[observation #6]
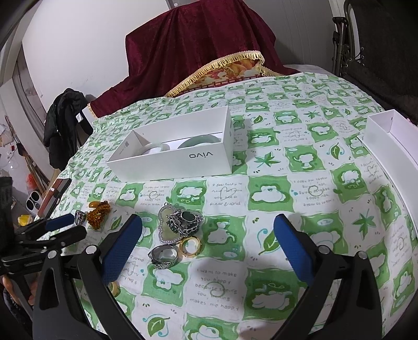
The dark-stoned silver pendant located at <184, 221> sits 14.8 cm from the camera.
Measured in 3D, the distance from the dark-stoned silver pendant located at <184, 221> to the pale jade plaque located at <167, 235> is 2.4 cm.
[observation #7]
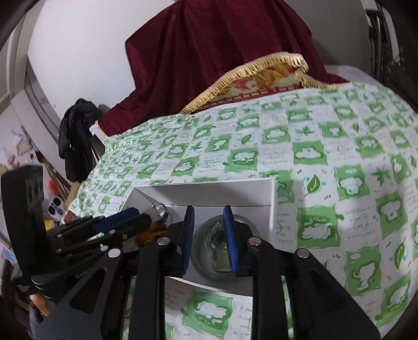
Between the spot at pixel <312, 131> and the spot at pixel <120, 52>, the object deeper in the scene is the spot at pixel <120, 52>.
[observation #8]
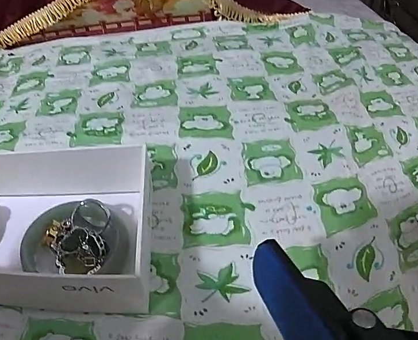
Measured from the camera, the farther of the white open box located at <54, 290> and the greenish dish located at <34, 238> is the greenish dish.
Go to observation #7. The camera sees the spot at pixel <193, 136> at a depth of 32.8 cm.
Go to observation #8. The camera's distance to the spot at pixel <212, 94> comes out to 32.8 cm.
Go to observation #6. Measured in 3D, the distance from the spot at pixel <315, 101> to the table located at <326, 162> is 17.1 cm.
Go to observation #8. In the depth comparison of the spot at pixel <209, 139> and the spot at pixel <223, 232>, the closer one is the spot at pixel <223, 232>.
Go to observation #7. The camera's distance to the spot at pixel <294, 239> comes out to 12.1 cm.
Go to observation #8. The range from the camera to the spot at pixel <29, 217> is 23.0 cm.
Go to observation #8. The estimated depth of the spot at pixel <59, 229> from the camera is 20.7 cm.
